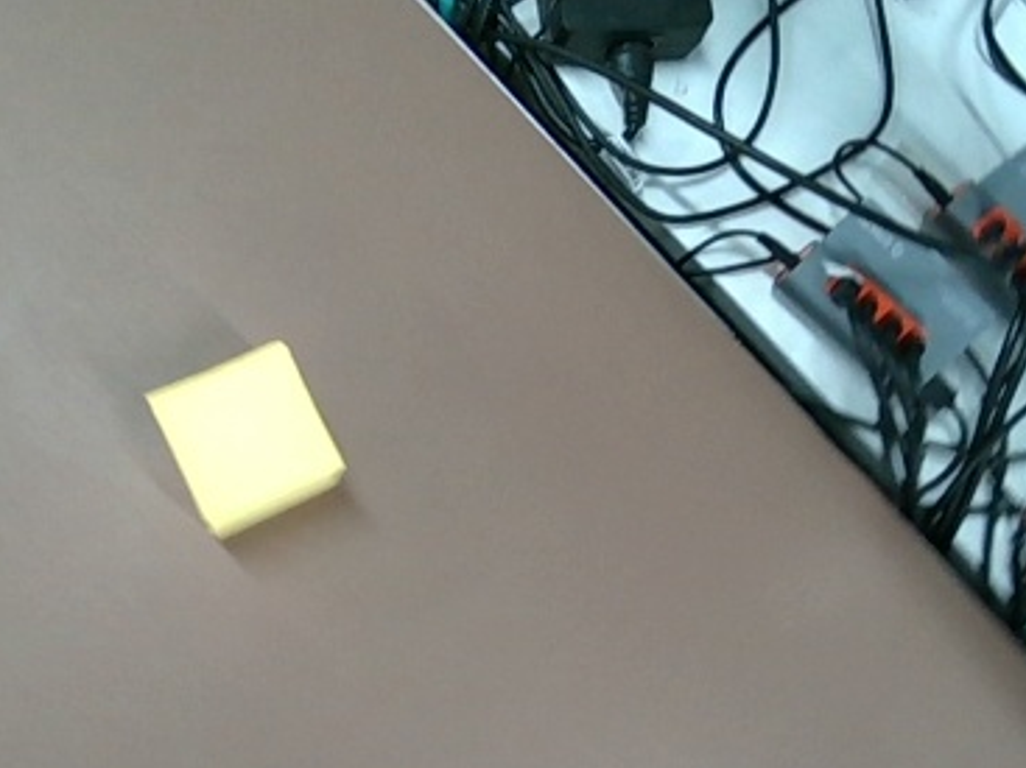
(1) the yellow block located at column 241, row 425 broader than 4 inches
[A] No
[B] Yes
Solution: [A]
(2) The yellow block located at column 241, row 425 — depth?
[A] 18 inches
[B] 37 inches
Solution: [A]
